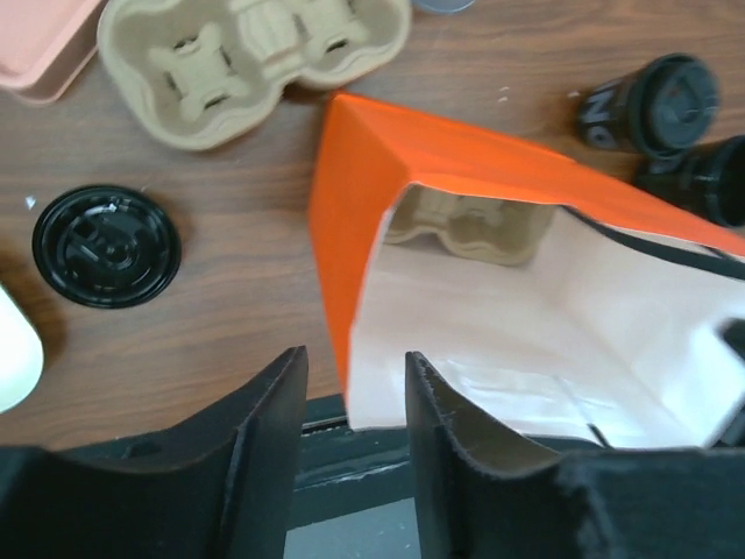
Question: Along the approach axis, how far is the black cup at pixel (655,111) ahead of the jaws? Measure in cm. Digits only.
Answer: 27.8

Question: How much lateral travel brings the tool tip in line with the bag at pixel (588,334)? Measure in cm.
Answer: right: 17.2

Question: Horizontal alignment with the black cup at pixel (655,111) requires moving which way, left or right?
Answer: right

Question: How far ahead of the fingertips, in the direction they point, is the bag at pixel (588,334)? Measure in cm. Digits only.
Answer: 12.4

